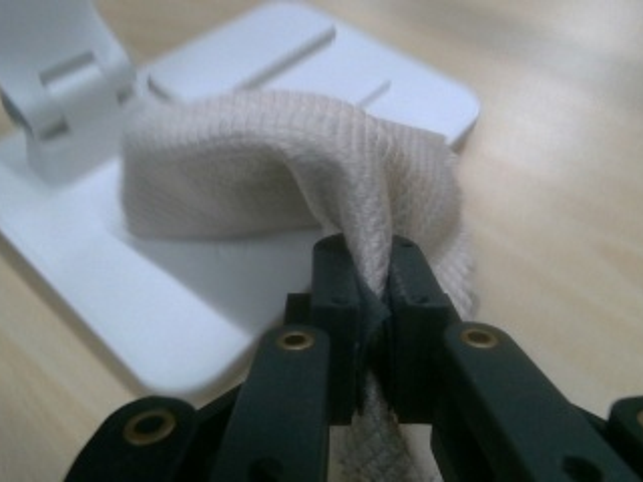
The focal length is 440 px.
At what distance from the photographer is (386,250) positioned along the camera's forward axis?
94mm

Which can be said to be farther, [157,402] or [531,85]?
[531,85]

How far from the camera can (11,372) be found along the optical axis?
144mm

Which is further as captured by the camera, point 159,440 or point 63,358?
point 63,358

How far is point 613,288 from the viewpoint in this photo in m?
0.16

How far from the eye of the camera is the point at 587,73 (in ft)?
0.78

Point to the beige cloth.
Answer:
(300, 167)

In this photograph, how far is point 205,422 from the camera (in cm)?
6.2

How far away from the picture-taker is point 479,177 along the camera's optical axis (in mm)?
193

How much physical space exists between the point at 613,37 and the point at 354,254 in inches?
10.46

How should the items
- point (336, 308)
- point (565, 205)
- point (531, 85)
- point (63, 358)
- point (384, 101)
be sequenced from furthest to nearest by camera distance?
point (531, 85) > point (384, 101) > point (565, 205) > point (63, 358) > point (336, 308)

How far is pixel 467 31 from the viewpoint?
0.26m

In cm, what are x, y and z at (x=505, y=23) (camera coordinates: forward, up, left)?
(26.4, 13.3, -11.2)

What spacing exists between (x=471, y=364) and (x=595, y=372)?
0.11 meters

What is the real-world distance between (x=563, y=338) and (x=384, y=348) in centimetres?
9.9

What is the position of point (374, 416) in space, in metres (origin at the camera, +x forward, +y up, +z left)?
(0.084, -0.034, -0.010)

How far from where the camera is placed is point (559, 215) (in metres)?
0.18

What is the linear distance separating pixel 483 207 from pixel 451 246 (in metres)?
0.05
